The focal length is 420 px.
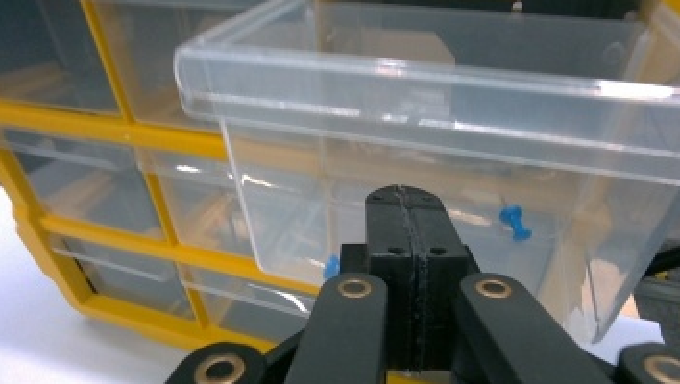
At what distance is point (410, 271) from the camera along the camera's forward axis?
0.274ft

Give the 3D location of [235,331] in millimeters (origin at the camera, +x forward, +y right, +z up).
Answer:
(352, -87, -116)

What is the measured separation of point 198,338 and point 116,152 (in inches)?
6.88

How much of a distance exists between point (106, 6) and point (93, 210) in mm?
162

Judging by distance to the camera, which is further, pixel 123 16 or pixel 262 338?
pixel 262 338

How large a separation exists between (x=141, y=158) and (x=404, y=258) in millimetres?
215

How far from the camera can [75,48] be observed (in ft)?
0.760

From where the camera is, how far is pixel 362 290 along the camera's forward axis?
0.075 meters

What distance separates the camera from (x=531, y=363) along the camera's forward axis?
0.179 ft

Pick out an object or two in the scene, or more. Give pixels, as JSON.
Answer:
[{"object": "clear drawer", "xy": [458, 110]}]

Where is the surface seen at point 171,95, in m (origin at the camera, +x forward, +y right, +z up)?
(0.225, -0.088, 0.051)

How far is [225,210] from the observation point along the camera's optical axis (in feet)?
0.872

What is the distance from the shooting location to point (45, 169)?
0.995 feet

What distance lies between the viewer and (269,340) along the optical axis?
1.128 ft

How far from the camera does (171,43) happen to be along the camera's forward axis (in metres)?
0.206

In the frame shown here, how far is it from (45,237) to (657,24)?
0.406 metres

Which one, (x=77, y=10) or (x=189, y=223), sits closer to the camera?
(x=77, y=10)

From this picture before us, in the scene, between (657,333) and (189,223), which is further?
(657,333)
